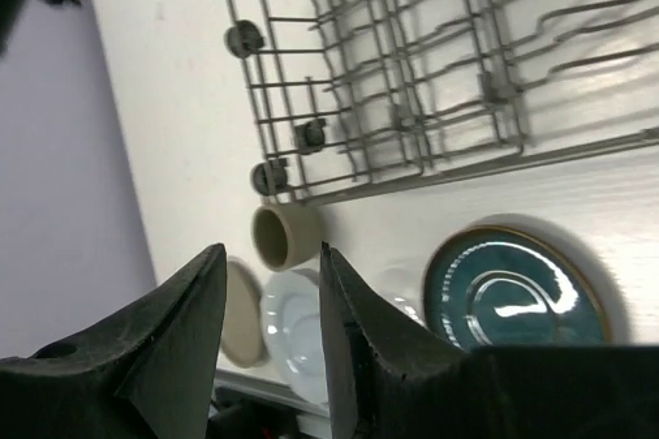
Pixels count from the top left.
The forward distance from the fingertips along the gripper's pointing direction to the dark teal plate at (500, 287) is 11 centimetres.
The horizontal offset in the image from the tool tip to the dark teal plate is 16 centimetres to the right.
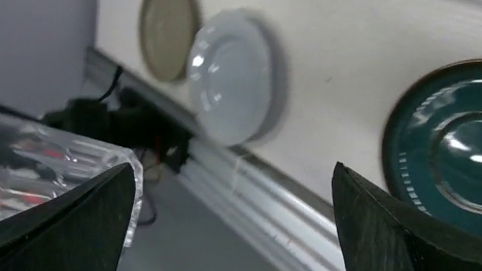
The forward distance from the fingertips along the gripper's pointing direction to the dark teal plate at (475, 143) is 9 centimetres.
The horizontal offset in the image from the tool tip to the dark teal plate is 16 centimetres to the right.
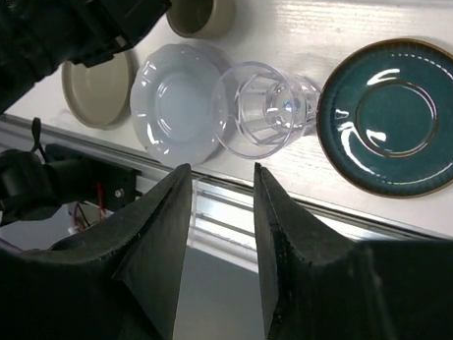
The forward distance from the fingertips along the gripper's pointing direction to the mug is 29 centimetres.
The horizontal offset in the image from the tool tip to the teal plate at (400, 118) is 15 centimetres to the right.
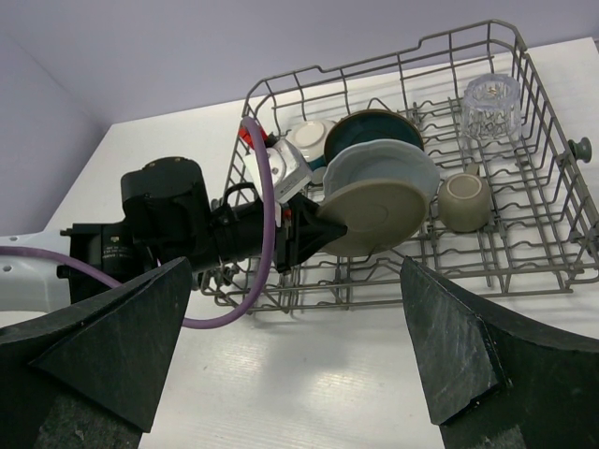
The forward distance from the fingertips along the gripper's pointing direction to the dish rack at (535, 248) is 18 centimetres.
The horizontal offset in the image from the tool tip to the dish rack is 28 centimetres to the right.
